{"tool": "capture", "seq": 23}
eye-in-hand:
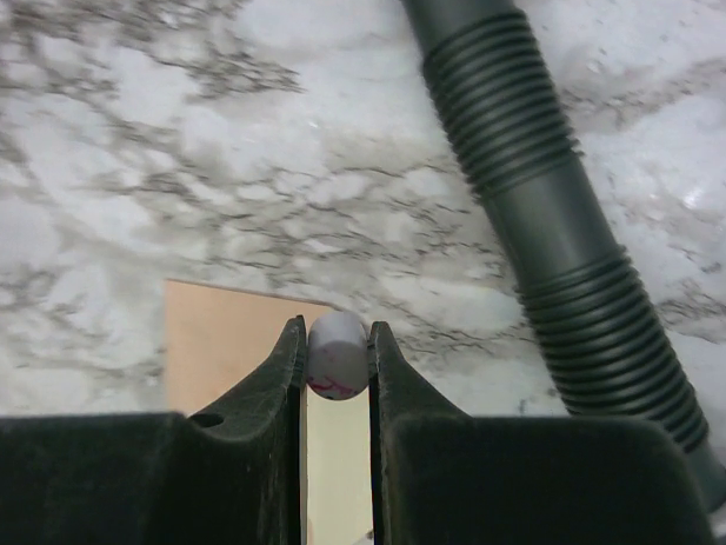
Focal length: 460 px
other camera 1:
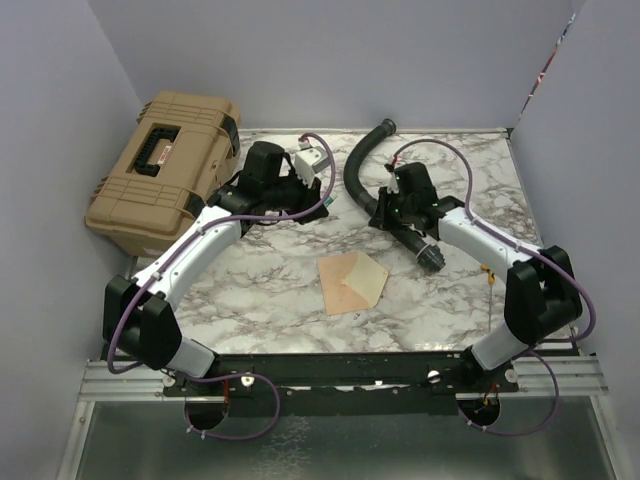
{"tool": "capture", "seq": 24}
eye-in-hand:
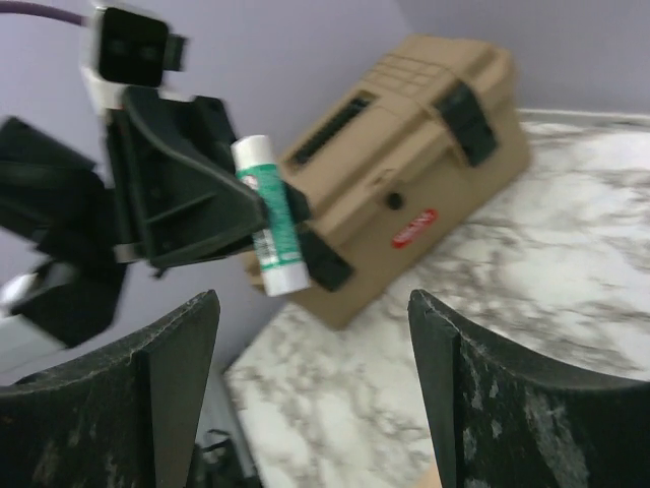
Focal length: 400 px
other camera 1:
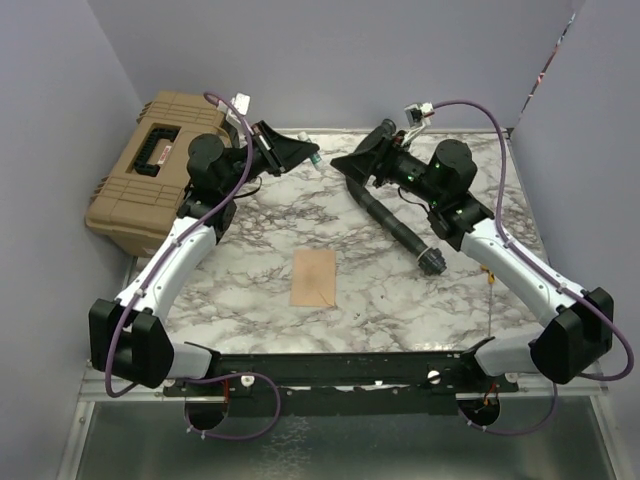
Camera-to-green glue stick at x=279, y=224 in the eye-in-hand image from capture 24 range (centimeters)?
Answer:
18.2cm
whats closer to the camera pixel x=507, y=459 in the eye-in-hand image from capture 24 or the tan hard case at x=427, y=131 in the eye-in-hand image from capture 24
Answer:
pixel x=507, y=459 in the eye-in-hand image from capture 24
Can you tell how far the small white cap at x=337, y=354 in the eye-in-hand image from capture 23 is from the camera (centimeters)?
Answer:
13.2cm
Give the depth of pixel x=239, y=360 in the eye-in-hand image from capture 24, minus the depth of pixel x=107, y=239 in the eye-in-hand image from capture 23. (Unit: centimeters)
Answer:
48.7cm
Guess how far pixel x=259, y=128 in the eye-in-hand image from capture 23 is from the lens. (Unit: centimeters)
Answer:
25.5cm
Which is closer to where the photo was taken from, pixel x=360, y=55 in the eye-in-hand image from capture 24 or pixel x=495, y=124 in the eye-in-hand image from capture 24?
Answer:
pixel x=495, y=124 in the eye-in-hand image from capture 24
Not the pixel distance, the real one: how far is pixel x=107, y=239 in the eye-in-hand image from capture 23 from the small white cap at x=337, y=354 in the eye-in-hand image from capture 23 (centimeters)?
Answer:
23.6cm
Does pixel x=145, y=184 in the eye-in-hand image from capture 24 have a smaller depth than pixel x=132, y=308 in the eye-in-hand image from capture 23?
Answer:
yes
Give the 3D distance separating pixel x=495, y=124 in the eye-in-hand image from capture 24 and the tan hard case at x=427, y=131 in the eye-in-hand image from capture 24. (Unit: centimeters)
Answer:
10.0cm
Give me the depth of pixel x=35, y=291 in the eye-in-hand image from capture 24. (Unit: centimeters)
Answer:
29.5cm
